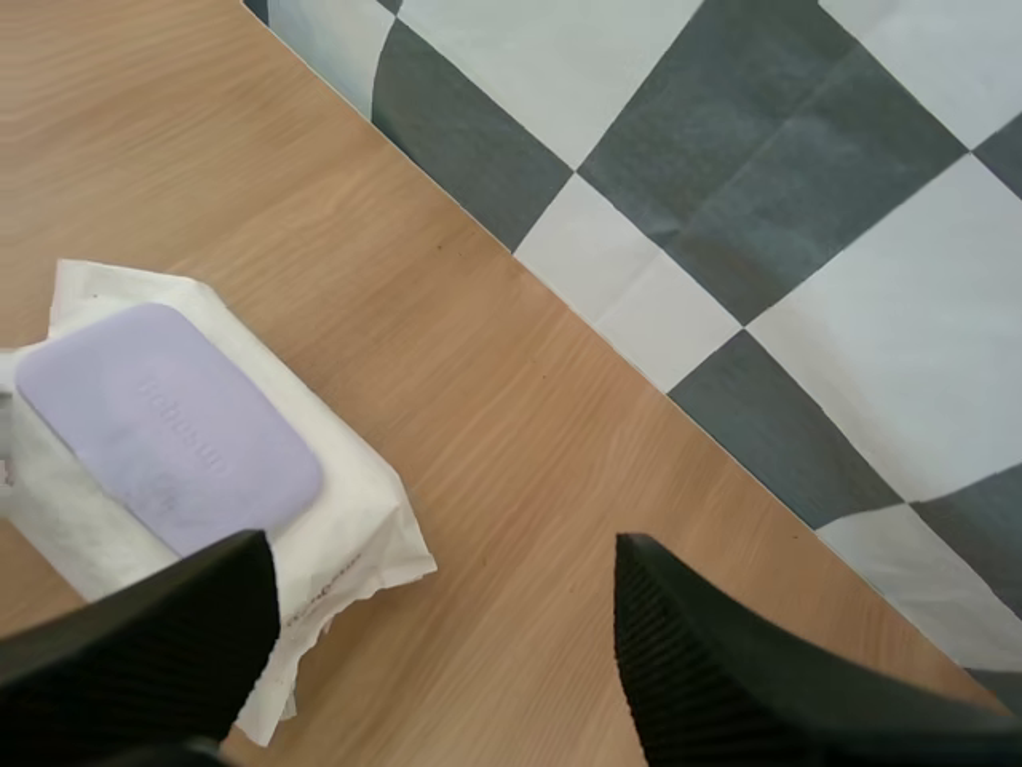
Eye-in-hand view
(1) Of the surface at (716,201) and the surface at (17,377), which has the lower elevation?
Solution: surface at (17,377)
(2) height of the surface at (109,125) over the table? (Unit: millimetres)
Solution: 0
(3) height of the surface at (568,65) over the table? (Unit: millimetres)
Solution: 123
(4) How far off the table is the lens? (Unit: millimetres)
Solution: 335
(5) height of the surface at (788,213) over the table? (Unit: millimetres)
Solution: 149
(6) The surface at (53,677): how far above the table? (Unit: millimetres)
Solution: 253
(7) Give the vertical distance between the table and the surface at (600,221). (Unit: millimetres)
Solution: 62
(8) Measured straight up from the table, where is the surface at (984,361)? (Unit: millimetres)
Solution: 172
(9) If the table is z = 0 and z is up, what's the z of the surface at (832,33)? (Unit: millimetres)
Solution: 224
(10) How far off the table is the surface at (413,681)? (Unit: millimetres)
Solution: 0
